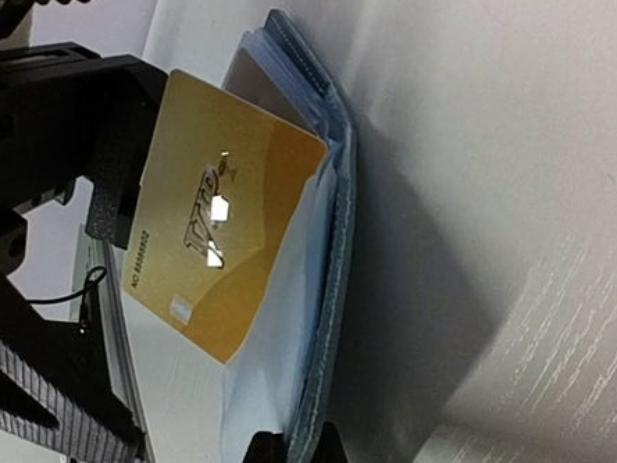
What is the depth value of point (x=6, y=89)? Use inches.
Looks like 4.0 in.

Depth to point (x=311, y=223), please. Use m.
The depth is 0.116 m.

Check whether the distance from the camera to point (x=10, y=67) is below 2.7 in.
no

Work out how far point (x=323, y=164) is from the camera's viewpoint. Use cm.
Approximately 11.8 cm.

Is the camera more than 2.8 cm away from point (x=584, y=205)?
yes

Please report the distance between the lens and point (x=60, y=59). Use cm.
Roughly 13.0 cm from the viewpoint.

